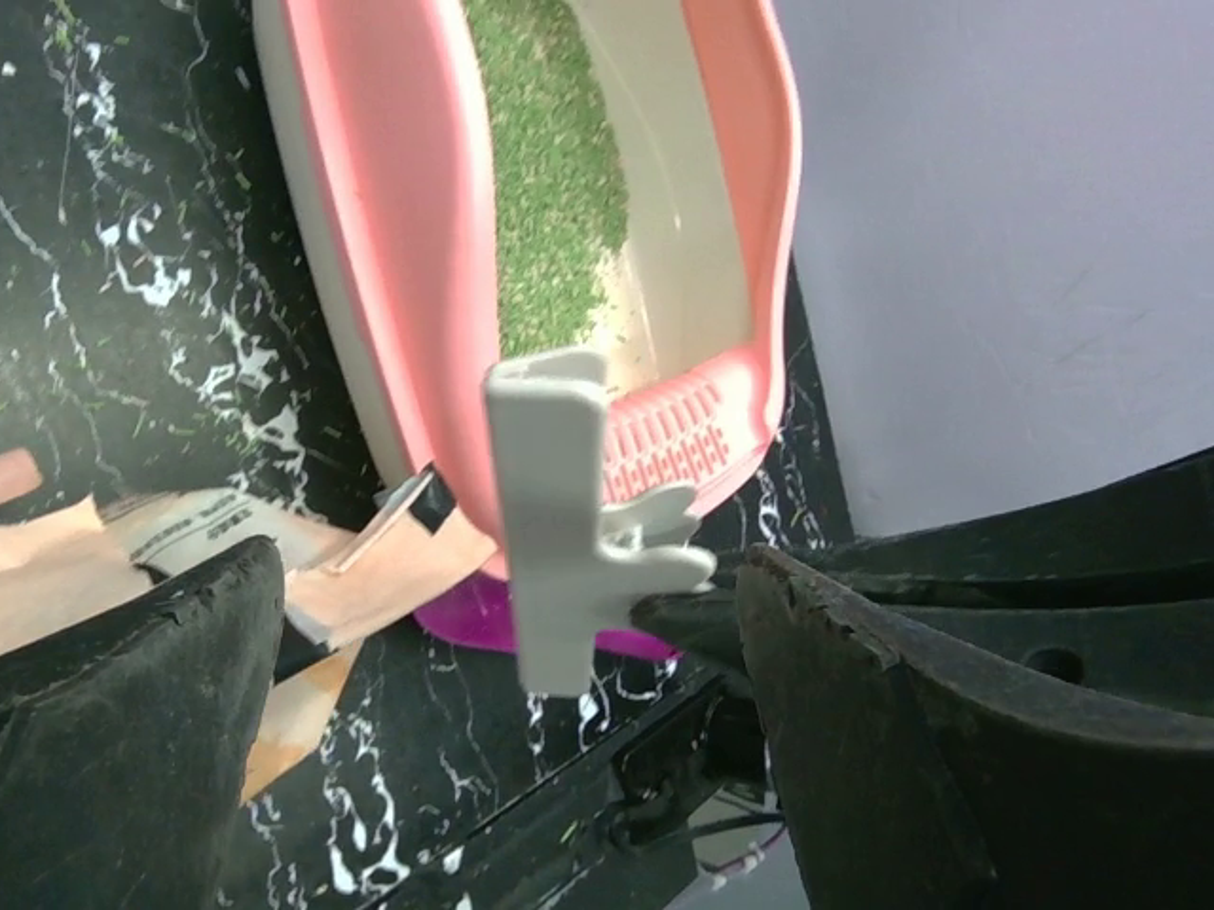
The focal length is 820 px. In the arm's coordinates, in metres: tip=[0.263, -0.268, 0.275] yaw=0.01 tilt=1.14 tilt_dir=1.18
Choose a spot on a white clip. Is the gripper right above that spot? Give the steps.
White clip: pixel (598, 554)
Where the gripper would land: (116, 556)
Error right in the image: about 0.027 m
Error up in the image: about 0.002 m
Image right, in the arm's axes = (cos(yaw), sin(yaw)) = (cos(0.01), sin(0.01)) = (1.000, 0.010)
Image up, in the arm's axes = (-sin(yaw), cos(yaw)) = (-0.010, 1.000)
Move = error right * image right + error up * image up = 0.027 * (1.000, 0.010) + 0.002 * (-0.010, 1.000) = (0.027, 0.002) m
New position = tip + move = (0.263, -0.268) + (0.027, 0.002) = (0.290, -0.266) m
Distance to move = sqrt(0.027^2 + 0.002^2) = 0.027 m
Lined up (within 0.02 m)? 0.027 >= 0.02, so no
